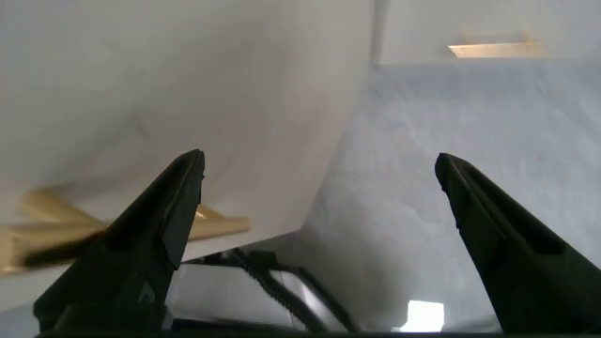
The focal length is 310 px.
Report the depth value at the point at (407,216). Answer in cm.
It's 72 cm away.

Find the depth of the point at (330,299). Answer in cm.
Somewhere near 53 cm.

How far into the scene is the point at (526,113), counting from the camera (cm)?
It's about 72 cm away.

